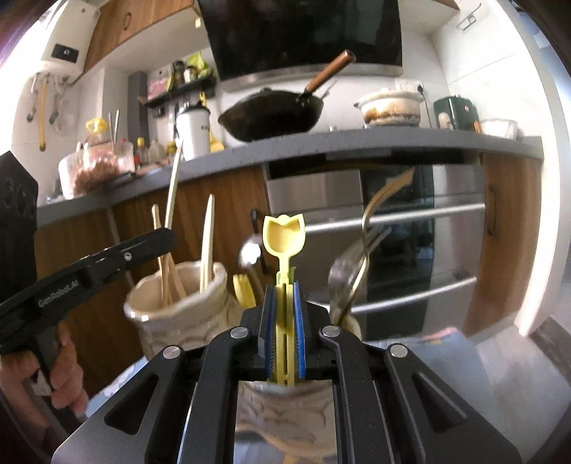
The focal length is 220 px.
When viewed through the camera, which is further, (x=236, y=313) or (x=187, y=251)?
(x=187, y=251)

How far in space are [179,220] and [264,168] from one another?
239 millimetres

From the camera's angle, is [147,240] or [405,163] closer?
[147,240]

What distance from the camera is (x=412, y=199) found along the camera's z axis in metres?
0.442

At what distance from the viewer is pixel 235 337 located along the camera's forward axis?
76 millimetres

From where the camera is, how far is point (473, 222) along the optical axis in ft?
1.436

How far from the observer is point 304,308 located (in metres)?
0.094

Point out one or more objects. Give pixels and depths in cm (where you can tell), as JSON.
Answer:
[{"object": "metal spoon", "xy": [249, 252]}, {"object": "chopstick cup", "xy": [186, 321], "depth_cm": 11.1}, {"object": "yellow tulip-shaped spoon", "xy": [284, 239], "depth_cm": 15.1}, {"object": "gold fork", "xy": [387, 191], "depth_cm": 12.5}]

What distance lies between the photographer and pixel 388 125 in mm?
613

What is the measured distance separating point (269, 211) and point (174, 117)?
0.857 metres

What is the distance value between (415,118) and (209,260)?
2.525 feet

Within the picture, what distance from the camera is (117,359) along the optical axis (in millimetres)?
415

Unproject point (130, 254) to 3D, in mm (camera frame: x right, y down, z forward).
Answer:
(-96, 12, 112)

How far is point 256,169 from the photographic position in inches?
17.72

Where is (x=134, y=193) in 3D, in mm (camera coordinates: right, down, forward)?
(-382, -107, 452)

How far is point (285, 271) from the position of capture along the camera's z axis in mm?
132

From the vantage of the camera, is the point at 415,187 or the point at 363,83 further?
the point at 363,83

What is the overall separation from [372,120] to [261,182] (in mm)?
493
